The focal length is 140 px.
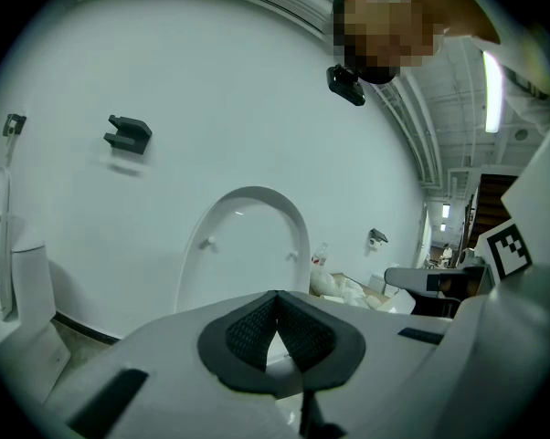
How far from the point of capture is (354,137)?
2.945ft

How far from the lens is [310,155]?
0.719 meters

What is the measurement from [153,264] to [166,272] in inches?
2.57

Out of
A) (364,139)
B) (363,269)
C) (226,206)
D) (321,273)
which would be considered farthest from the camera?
(363,269)

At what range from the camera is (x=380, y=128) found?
3.679ft

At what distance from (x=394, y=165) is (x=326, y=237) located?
1419mm

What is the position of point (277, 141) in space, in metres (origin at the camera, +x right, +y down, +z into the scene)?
(0.011, -0.385, 0.626)

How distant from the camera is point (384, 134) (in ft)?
3.806

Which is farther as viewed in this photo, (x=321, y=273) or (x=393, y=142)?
(x=393, y=142)

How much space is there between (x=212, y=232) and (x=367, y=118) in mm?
1581

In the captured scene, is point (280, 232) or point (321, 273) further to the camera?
point (321, 273)

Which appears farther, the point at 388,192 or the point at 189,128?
the point at 388,192

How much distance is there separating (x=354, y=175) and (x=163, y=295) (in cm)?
131.8

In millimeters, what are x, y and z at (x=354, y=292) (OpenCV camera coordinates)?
(314, 289, 466)

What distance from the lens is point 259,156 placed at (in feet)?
1.957

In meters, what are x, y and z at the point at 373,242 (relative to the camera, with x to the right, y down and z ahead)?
(0.861, 0.197, 1.057)

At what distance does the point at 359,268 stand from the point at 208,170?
51.44 inches

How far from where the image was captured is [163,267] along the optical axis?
0.453 m

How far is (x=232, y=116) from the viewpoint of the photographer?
1.703ft

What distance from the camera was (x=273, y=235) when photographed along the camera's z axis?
399 millimetres

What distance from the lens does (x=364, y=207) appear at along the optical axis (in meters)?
0.998

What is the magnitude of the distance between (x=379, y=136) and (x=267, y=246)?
1.614 meters

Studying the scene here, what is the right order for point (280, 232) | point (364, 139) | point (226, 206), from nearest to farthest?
point (226, 206) < point (280, 232) < point (364, 139)
